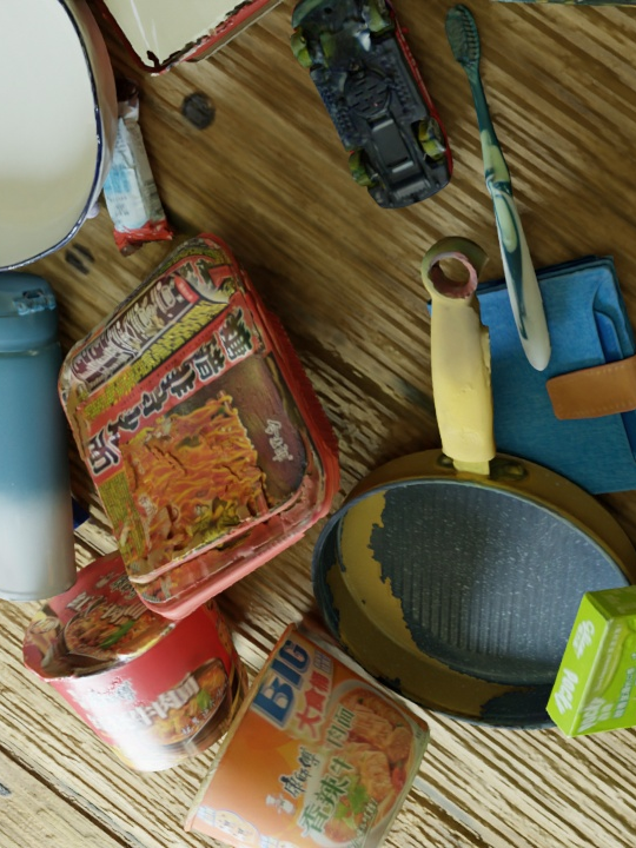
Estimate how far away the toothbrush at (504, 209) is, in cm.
55.5
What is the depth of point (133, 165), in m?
0.634
